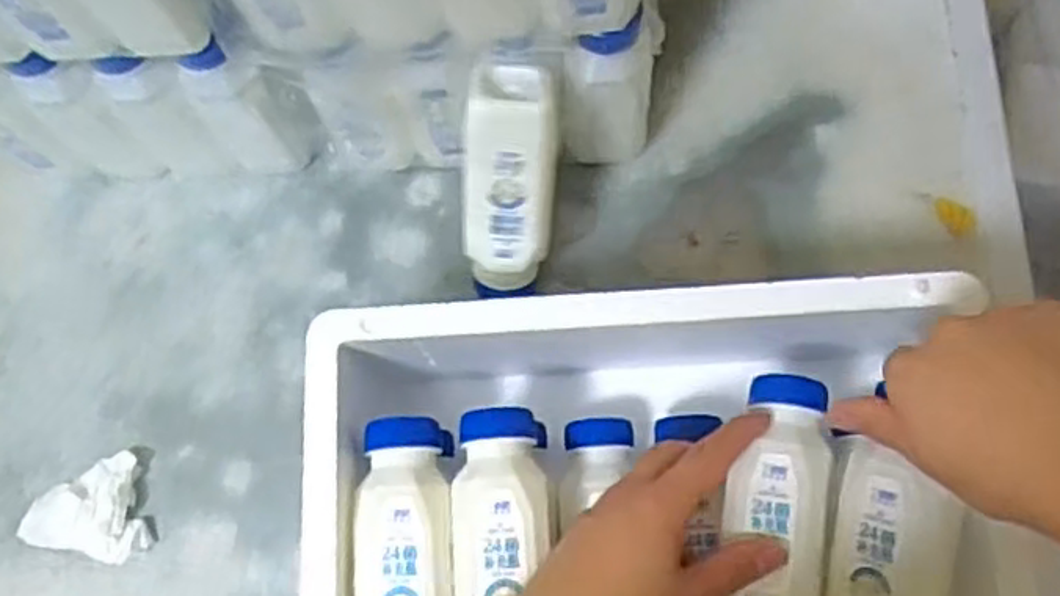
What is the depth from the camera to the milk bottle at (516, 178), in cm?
57.2
